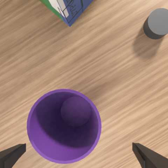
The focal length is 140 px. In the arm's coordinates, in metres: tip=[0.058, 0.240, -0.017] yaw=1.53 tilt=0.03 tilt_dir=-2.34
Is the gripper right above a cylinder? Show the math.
Cylinder: at (159, 23)
Going straight down, the gripper lands at: (86, 122)
Offset right in the picture ~ 0.105 m
Offset up in the picture ~ 0.143 m
Picture right, in the arm's axes = (cos(yaw), sin(yaw)) = (cos(1.53), sin(1.53)) = (0.041, 0.999)
Picture up, in the arm's axes = (-sin(yaw), cos(yaw)) = (-0.999, 0.041)
Move = offset right * picture right + offset up * picture up = 0.105 * (0.041, 0.999) + 0.143 * (-0.999, 0.041) = (-0.139, 0.111) m
New position = tip + move = (0.058, 0.240) + (-0.139, 0.111) = (-0.081, 0.351) m
Length of the move = sqrt((-0.139)**2 + 0.111**2) = 0.178 m
Lined up (within 0.02 m)? 0.178 >= 0.02, so no
